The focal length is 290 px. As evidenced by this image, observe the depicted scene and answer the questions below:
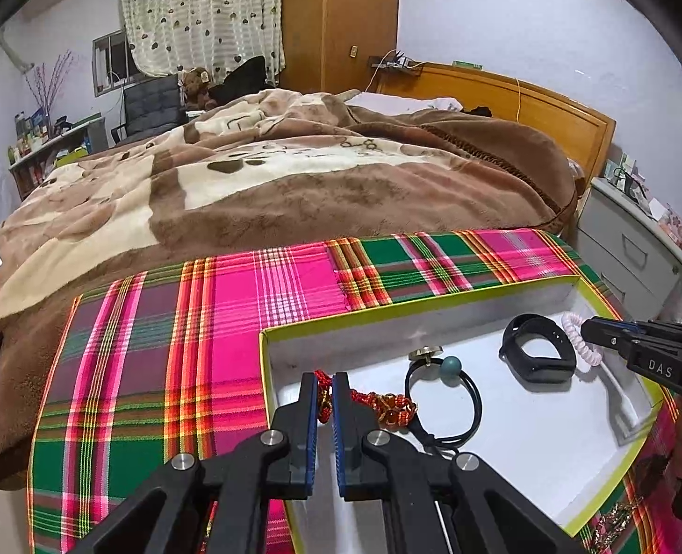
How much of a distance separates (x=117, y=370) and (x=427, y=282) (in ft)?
0.784

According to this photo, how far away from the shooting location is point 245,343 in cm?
16.8

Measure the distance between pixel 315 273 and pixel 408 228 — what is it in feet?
0.778

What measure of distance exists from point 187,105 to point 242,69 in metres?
0.518

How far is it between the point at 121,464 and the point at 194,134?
1.021 meters

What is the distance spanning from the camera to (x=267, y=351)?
13.7cm

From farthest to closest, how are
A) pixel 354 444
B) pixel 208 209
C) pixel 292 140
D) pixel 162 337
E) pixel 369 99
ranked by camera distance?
1. pixel 369 99
2. pixel 292 140
3. pixel 208 209
4. pixel 162 337
5. pixel 354 444

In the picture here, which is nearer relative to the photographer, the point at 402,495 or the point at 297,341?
the point at 402,495

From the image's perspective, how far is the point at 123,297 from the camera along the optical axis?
0.620 ft

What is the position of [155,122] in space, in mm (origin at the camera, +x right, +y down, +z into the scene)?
(-1293, -1163, 1527)

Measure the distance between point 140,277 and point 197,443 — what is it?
6.45 inches

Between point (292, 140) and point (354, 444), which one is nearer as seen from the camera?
point (354, 444)

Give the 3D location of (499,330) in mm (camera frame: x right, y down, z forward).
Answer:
(117, 36, 186)

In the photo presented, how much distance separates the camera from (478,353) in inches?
6.65

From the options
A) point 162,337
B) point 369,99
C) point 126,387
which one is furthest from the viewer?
point 369,99

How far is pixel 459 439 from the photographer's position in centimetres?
12.3

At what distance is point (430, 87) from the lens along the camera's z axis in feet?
4.390

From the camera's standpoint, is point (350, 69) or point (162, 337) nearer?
point (162, 337)

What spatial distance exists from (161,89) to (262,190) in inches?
78.36

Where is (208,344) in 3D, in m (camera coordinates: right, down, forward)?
(-0.084, 0.042, 0.164)

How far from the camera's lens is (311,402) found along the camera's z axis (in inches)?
3.58

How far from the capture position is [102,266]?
308mm

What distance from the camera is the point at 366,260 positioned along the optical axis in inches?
9.48
